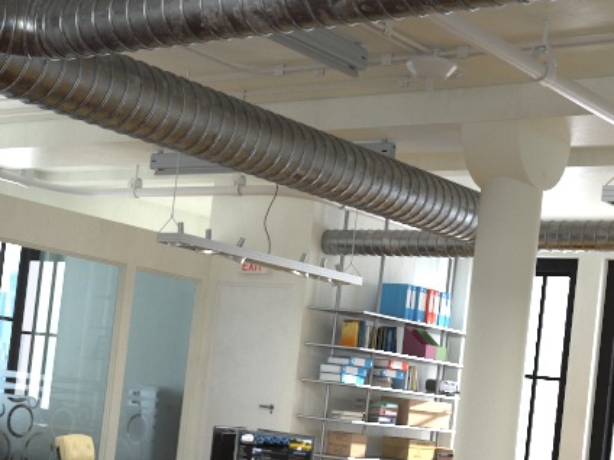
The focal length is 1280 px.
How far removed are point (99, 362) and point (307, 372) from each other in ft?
8.57

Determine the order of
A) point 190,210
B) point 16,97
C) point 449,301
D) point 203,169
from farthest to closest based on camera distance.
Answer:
point 190,210, point 449,301, point 203,169, point 16,97

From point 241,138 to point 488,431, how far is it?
11.3 ft

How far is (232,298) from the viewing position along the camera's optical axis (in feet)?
54.4

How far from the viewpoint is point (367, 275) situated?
56.0 ft

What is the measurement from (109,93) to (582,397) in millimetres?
10932

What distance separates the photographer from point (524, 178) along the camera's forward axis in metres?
11.3

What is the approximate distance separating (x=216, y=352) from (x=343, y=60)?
7.26 metres

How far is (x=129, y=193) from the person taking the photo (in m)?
16.7

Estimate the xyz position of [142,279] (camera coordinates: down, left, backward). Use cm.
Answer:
(62, 204, -1587)

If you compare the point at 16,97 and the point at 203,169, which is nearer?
the point at 16,97

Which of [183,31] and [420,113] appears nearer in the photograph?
[183,31]

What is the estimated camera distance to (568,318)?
18155 mm

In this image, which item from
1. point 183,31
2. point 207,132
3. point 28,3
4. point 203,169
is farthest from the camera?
point 203,169

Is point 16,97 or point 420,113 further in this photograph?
point 420,113

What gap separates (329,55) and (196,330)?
733 centimetres

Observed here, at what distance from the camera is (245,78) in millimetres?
11488

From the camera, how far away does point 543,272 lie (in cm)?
1861

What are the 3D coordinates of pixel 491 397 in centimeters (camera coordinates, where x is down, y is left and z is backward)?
(142, -153, -1111)

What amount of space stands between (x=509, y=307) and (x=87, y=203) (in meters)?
9.31

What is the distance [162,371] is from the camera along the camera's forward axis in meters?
16.2

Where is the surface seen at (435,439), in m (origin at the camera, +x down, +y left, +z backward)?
(2.99, -1.80, -18.60)

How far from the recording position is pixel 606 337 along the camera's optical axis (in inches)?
702
